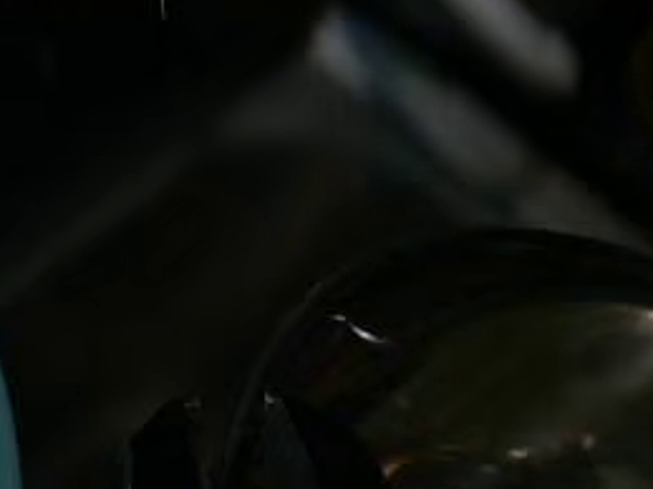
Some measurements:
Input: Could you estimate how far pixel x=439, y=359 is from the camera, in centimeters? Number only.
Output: 17.8
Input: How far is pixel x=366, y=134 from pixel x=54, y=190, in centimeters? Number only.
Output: 12.4
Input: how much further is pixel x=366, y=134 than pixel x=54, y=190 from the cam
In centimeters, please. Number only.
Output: 9.3
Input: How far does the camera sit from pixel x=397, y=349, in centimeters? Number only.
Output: 16.9
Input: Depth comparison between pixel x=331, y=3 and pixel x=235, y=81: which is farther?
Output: pixel x=331, y=3
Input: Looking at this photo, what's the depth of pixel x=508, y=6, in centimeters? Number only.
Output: 33.1
